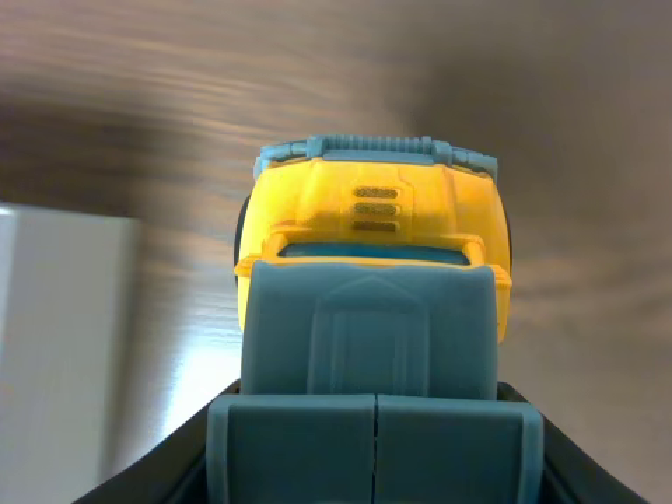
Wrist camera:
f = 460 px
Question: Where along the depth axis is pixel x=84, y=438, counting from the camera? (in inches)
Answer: 10.0 inches

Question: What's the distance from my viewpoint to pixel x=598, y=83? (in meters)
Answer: 0.252 meters

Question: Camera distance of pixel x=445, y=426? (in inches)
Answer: 2.6 inches

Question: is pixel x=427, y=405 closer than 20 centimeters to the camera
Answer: yes

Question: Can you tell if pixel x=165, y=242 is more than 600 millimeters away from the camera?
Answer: no

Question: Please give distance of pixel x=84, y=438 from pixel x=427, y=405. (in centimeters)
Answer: 25.2 centimeters

